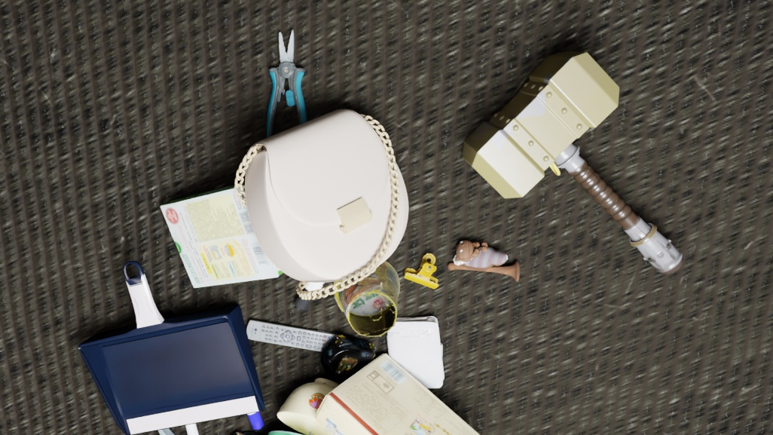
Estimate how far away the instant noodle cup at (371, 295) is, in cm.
98.4
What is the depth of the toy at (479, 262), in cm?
99.5
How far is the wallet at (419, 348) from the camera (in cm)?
105.2
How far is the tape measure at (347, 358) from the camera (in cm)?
104.5
